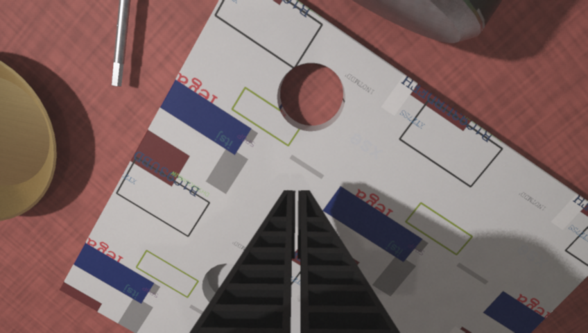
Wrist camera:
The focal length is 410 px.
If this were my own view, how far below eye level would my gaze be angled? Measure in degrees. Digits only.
74

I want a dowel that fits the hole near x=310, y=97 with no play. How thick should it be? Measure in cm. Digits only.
2.9

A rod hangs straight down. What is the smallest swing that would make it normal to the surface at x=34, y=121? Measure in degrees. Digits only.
0

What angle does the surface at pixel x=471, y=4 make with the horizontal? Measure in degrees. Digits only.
44

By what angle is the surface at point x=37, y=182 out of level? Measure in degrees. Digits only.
51

